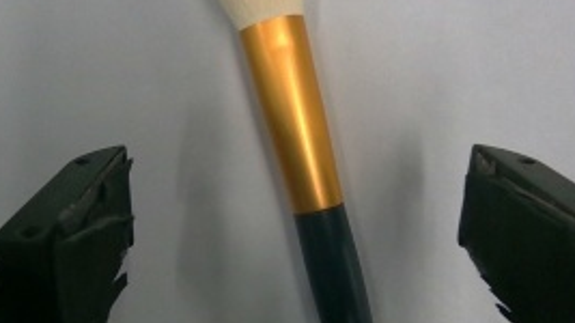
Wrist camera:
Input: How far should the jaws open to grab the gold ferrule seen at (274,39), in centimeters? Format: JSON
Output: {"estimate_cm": 1.4}
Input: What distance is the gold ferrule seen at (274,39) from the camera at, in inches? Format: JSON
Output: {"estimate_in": 4.4}
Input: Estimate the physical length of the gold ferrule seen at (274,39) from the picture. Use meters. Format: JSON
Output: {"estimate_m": 0.047}
